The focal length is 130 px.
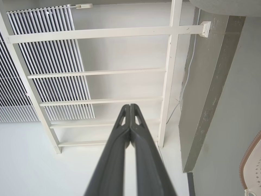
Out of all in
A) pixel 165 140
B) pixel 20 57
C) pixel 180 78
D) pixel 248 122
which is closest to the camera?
pixel 248 122

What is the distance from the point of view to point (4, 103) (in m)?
0.919

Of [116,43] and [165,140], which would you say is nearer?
[116,43]

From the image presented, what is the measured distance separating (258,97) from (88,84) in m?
0.828

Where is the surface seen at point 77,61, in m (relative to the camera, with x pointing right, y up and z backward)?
(-0.301, 0.206, -0.740)

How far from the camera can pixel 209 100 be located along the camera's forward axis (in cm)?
70.5

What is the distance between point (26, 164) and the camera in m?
0.947

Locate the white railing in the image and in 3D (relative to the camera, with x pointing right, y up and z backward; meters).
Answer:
(104, 32), at (-0.116, 0.292, -0.592)

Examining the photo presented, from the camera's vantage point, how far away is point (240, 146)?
0.542 m

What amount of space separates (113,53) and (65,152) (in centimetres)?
81.8

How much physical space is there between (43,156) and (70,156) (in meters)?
0.213

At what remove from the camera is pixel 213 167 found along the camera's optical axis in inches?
28.17

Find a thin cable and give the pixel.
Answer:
(188, 73)

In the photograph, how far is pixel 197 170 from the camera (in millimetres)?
878

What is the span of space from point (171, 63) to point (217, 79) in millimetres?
227

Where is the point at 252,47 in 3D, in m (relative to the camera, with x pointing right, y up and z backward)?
(0.421, 0.175, -0.458)

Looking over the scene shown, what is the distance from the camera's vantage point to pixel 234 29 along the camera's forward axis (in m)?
0.516

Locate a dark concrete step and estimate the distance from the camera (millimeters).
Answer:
(205,89), 712 millimeters

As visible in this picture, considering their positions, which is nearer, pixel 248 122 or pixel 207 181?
pixel 248 122

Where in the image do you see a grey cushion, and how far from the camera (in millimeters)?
(245, 7), 230 millimeters

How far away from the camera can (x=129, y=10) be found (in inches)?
26.75
